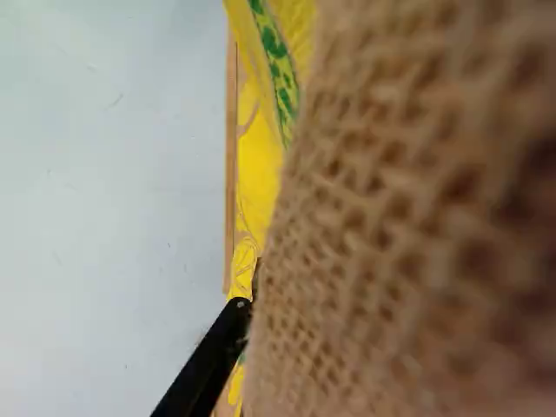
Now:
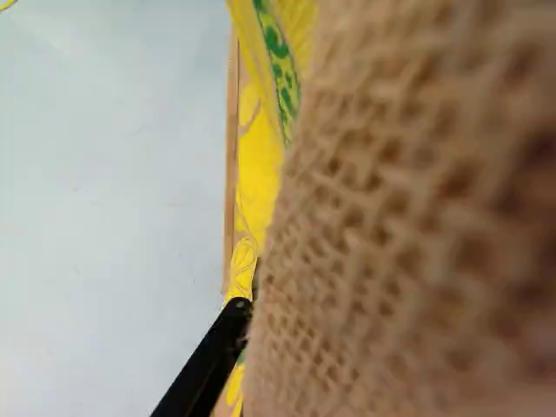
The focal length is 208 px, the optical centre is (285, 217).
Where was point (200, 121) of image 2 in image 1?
[184, 90]
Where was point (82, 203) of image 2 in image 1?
[56, 188]
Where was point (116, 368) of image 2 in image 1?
[108, 360]
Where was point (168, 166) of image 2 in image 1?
[149, 144]
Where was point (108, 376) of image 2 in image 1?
[100, 368]
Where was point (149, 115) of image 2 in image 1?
[125, 84]
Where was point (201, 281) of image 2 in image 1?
[193, 273]
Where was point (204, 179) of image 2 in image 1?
[192, 159]
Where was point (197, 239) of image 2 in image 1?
[187, 227]
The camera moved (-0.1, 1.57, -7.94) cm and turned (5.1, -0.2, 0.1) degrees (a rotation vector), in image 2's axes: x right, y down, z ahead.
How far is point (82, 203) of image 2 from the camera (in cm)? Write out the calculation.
Same point in image 1: (56, 188)
Lens distortion: too large to triangulate
Estimated depth ≈ 76.3 cm
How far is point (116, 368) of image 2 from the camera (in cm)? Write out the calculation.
Same point in image 1: (108, 360)
Lens distortion: too large to triangulate
Estimated depth ≈ 79.5 cm
